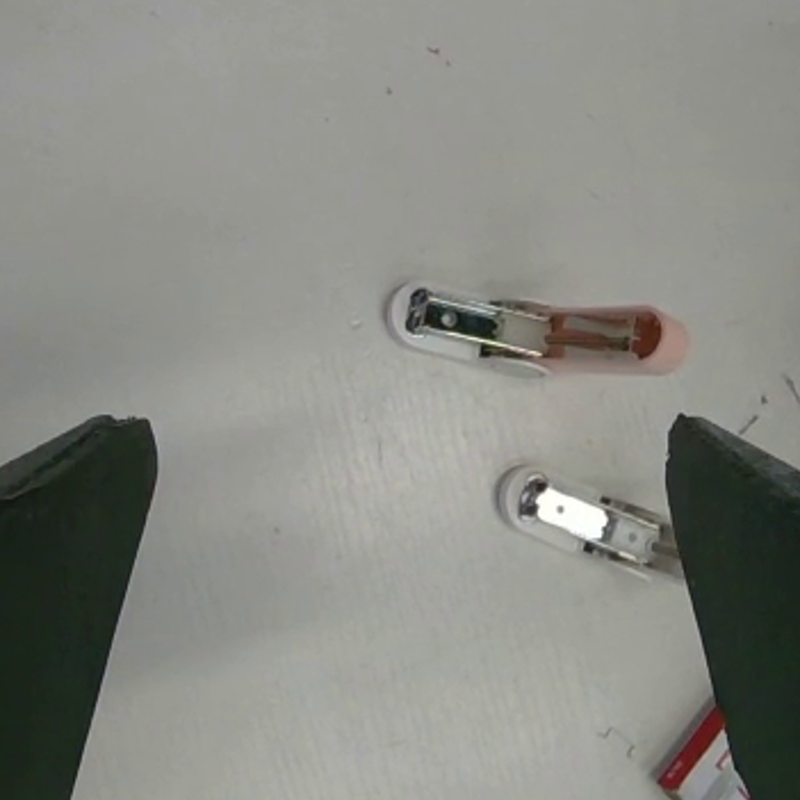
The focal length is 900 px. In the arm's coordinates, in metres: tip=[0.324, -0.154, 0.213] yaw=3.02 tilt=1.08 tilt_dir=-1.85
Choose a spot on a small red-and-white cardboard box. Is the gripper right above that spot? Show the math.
Small red-and-white cardboard box: pixel (703, 782)
Where the gripper would land: (261, 462)
Error right in the image ≈ 0.173 m
Error up in the image ≈ -0.122 m
Image right, in the arm's axes = (cos(yaw), sin(yaw)) = (cos(3.02), sin(3.02)) = (-0.993, 0.121)
Image up, in the arm's axes = (-sin(yaw), cos(yaw)) = (-0.121, -0.993)
Move = error right × image right + error up × image up = 0.173 × (-0.993, 0.121) + (-0.122) × (-0.121, -0.993) = (-0.157, 0.142) m
New position = tip + move = (0.324, -0.154) + (-0.157, 0.142) = (0.167, -0.012) m
Distance to move = √((-0.157)² + 0.142²) = 0.212 m
Lined up (within 0.02 m)? 0.212 ≥ 0.02, so no
